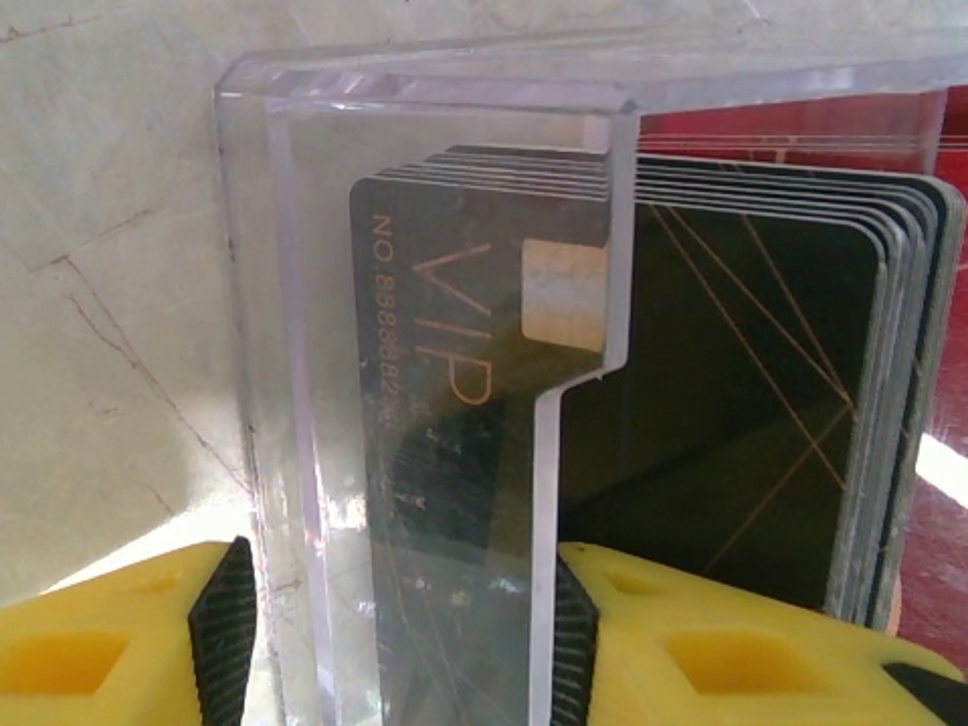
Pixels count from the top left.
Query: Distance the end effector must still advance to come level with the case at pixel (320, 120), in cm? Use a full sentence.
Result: Only counting the approach direction, the case at pixel (320, 120) is forward of the fingertip plane by 2.8 centimeters.
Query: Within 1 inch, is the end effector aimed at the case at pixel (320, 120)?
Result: No
